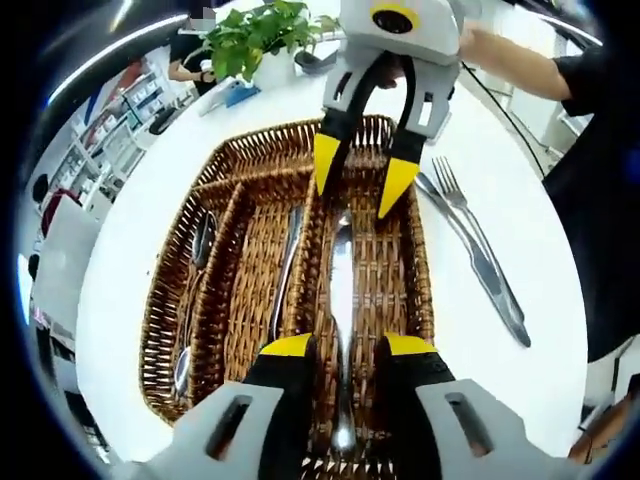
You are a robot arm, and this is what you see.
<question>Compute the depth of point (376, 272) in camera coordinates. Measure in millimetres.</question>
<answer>The depth is 176 mm.</answer>
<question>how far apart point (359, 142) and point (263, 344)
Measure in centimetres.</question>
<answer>Close to 25.2 cm.</answer>
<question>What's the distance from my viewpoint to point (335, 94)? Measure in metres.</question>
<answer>Around 0.122 m.</answer>
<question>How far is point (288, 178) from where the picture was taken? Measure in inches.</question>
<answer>It's roughly 7.6 in from the lens.</answer>
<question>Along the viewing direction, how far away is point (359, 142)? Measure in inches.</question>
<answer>It's 9.9 in away.</answer>
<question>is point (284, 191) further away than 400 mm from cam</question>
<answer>No</answer>
